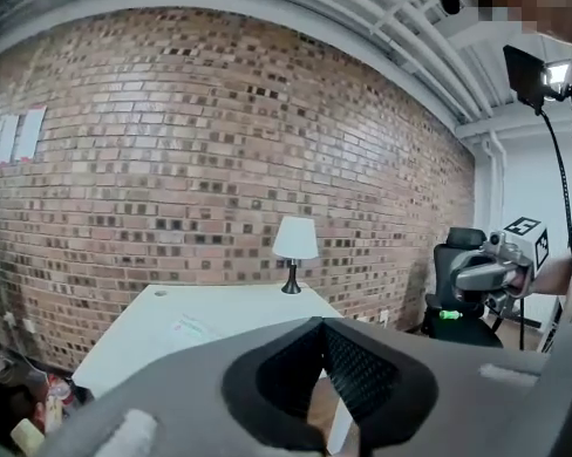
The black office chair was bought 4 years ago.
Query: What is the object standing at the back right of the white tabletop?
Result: It is a table lamp with a white shade and a dark base.
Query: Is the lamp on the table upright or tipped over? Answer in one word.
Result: Upright
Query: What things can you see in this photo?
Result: There is a white table, a lamp, a brick wall, a black office chair, some papers on the wall, and gripper fingers at the bottom.
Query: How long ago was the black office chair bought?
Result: 4 years ago
Query: Relative to the camera, is pixel (179, 250) nearer than the point at (193, 328)?
Result: Nope.
